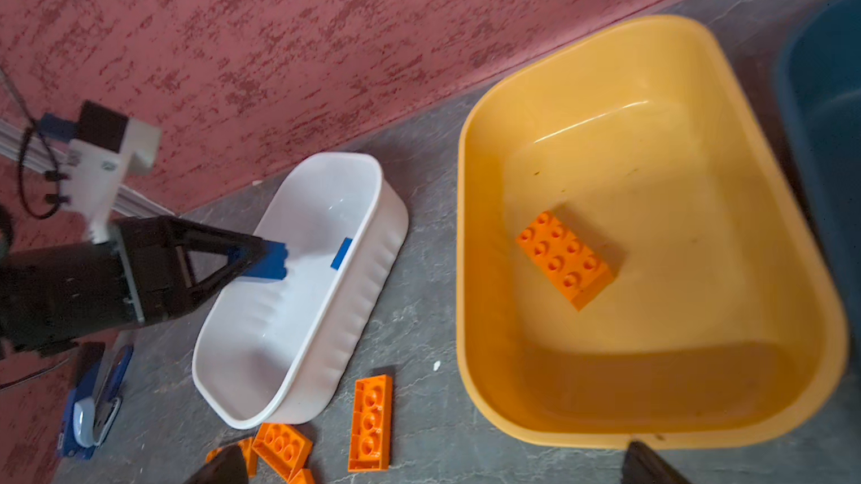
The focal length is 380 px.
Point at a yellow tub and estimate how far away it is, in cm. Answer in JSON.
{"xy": [616, 138], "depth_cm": 29.3}
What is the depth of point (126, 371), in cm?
59.0
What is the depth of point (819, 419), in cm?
17.8
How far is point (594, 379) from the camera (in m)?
0.232
